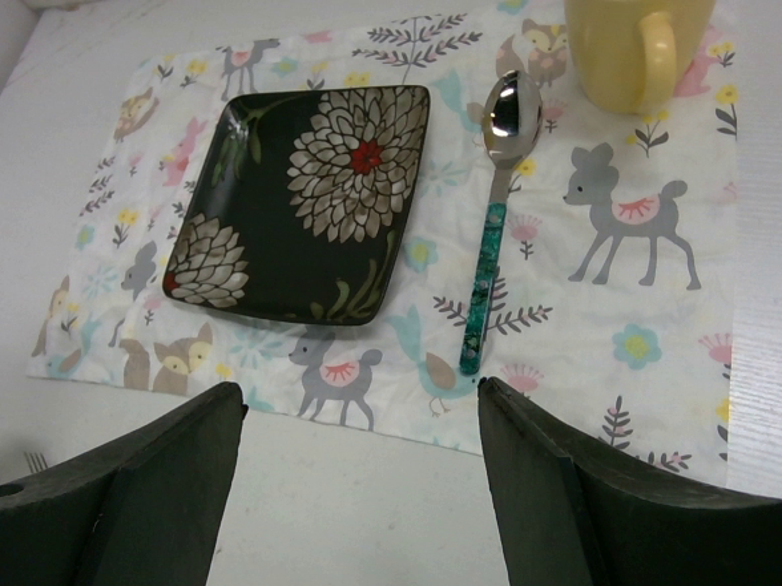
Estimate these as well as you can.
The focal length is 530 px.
Give the lateral move that would center the gripper on the dark square plate at (302, 199). -> Left by 5.2 cm.
Sideways, where's the yellow cup at (635, 47) compared to the fingertips? -> Right by 14.4 cm.
You're trying to reach the spoon at (495, 213). Move left or right? -> Right.
